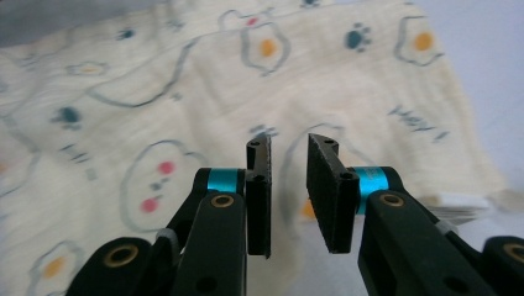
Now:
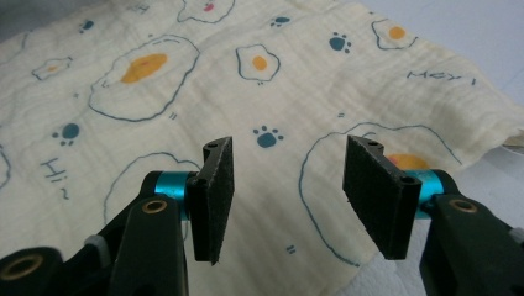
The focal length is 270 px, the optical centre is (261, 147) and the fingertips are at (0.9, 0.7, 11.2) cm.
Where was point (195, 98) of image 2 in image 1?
[196, 81]
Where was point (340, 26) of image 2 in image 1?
[367, 15]
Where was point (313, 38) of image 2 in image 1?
[331, 27]
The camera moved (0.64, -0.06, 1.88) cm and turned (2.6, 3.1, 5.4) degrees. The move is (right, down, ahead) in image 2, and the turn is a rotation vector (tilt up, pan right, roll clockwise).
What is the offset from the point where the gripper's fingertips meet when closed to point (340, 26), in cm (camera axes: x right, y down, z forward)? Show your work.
In image 1: (367, 15)
Lens distortion: small
Corrected for the turn = (367, 15) rotated by (-2.6, -3.1, -5.4) degrees = (337, 24)
Shift in x = 337 − 340 = -3 px, too small to triangulate
Depth by eye ≈ 18.8 cm
Right of the camera = (x − centre x) × depth ÷ focal length = (340 − 261) × 18.8 ÷ 270 = 5.5 cm
Down from the camera = (y − centre y) × depth ÷ focal length = (26 − 147) × 18.8 ÷ 270 = -8.4 cm
From the fingertips = (right, down, depth) − fingertips = (5.5, -8.4, 18.8) − (0.9, 0.7, 11.2) = (4.6, -9.1, 7.6) cm
Would closing now pinch that exact spot? no
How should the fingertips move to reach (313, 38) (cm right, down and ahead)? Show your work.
In image 1: (331, 27)
Lens distortion: small
Corrected for the turn = (331, 27) rotated by (-2.6, -3.1, -5.4) degrees = (304, 37)
Shift in x = 304 − 313 = -9 px, too small to triangulate
Depth by eye ≈ 18.5 cm
Right of the camera = (x − centre x) × depth ÷ focal length = (313 − 261) × 18.5 ÷ 270 = 3.6 cm
Down from the camera = (y − centre y) × depth ÷ focal length = (38 − 147) × 18.5 ÷ 270 = -7.5 cm
From the fingertips = (right, down, depth) − fingertips = (3.6, -7.5, 18.5) − (0.9, 0.7, 11.2) = (2.7, -8.2, 7.3) cm
Would closing now pinch that exact spot? no
